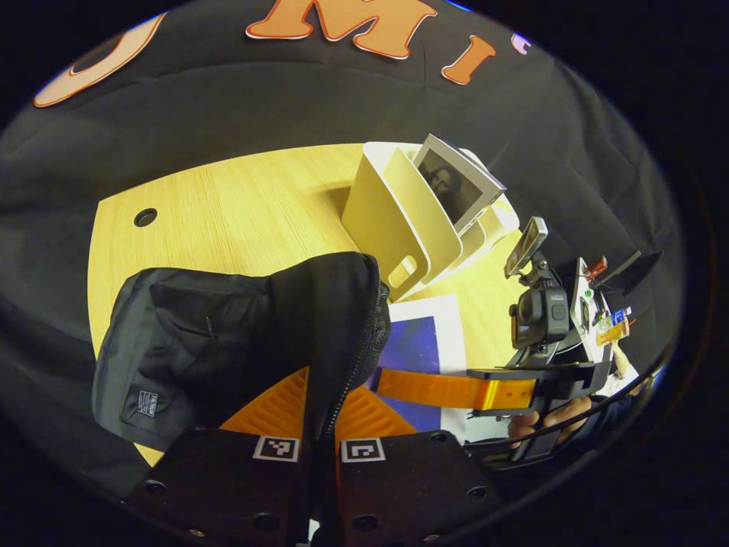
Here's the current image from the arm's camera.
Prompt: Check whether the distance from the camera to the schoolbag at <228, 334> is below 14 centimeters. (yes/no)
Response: no

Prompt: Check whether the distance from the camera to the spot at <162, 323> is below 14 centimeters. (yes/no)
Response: no

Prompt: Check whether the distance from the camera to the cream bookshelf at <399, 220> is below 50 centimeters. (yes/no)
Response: yes

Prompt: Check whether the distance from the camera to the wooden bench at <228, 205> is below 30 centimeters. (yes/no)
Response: no

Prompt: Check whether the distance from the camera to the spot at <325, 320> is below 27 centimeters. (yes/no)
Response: yes

